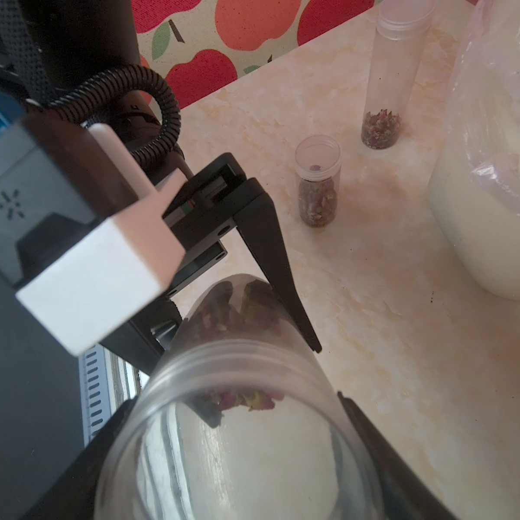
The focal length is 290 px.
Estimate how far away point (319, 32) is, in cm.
65.1
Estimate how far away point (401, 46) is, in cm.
32.1
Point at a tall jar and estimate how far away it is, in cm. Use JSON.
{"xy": [404, 20], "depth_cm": 30.4}
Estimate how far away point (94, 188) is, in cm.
6.3
